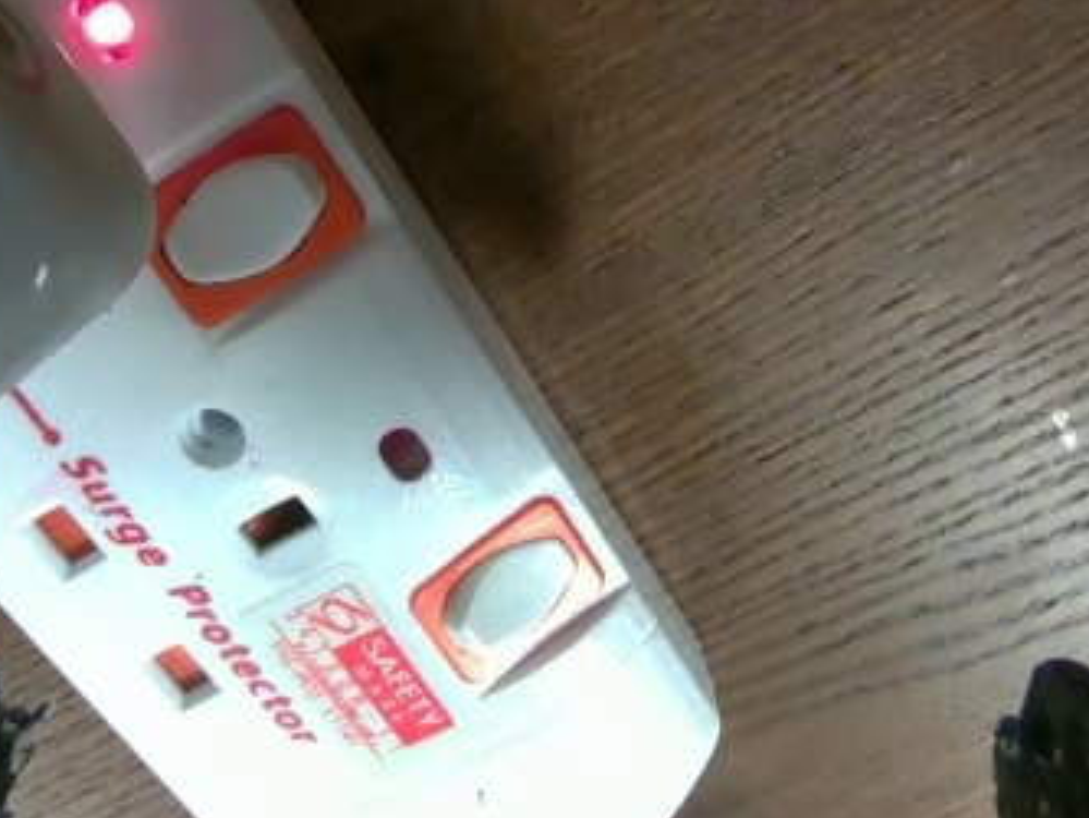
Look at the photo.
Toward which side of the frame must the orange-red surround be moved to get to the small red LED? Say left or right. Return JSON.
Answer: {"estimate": "left"}
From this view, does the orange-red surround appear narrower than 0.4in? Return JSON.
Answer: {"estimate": false}
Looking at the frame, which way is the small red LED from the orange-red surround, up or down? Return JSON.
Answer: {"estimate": "up"}
